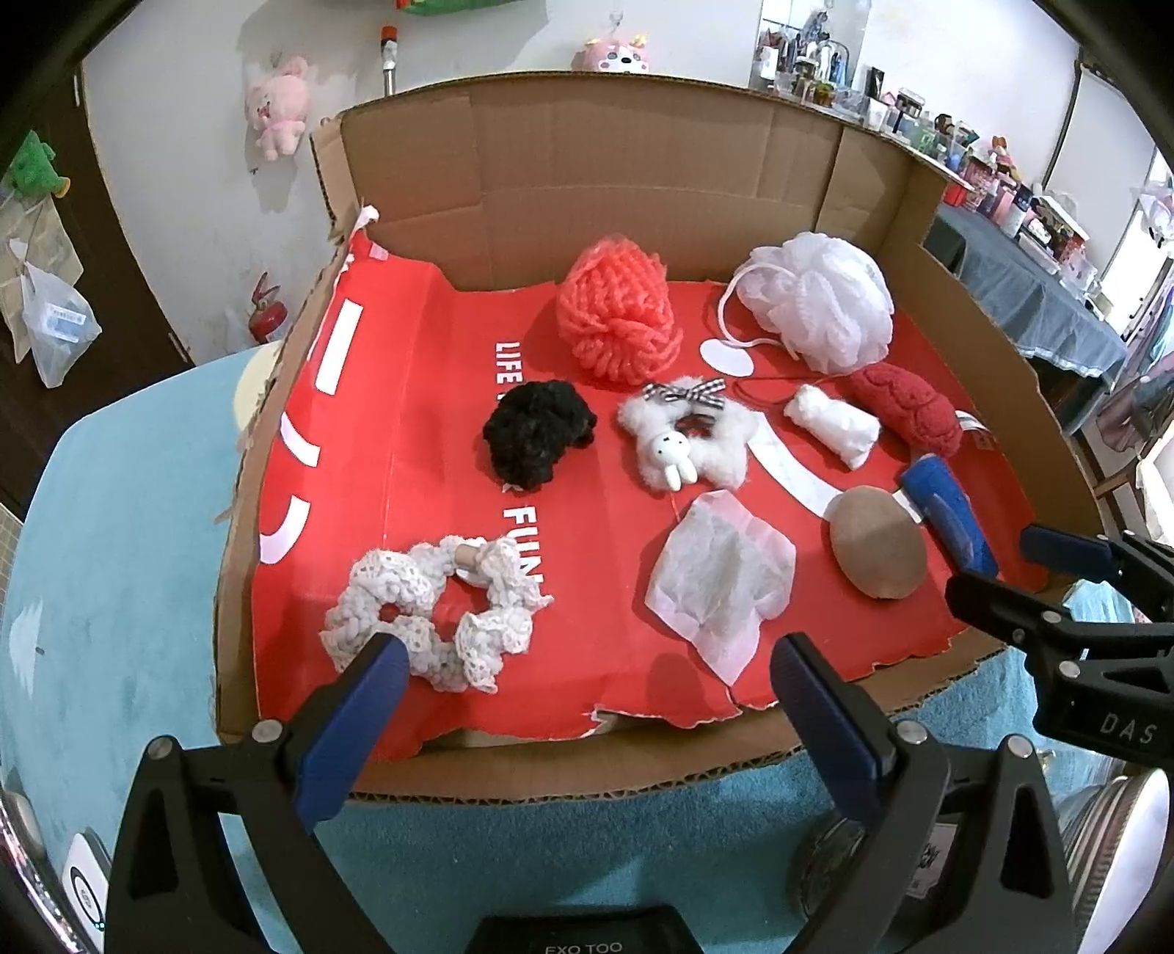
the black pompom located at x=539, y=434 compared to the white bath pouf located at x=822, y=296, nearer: black pompom
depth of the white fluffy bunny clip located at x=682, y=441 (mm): 169
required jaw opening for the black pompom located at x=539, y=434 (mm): 44
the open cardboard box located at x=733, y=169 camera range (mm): 193
